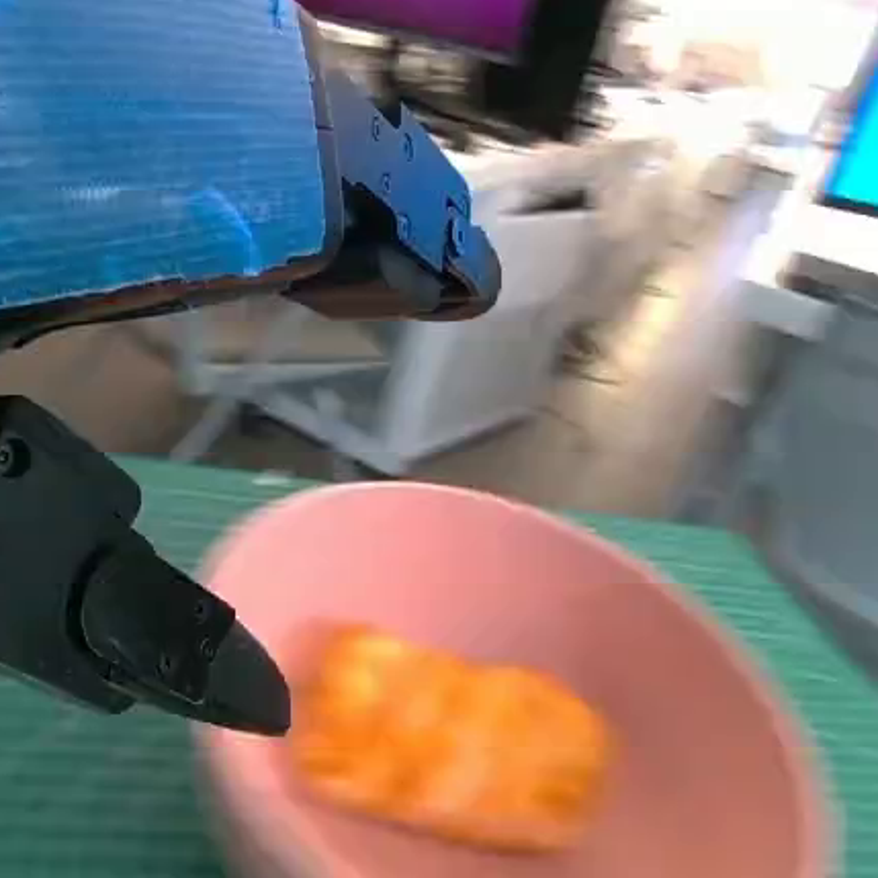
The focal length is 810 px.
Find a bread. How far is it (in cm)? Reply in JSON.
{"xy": [426, 739], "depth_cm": 26.1}
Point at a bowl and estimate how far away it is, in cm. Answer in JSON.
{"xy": [481, 576], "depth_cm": 32.9}
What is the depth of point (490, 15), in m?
1.502
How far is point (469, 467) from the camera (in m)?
1.865
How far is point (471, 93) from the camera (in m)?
1.852
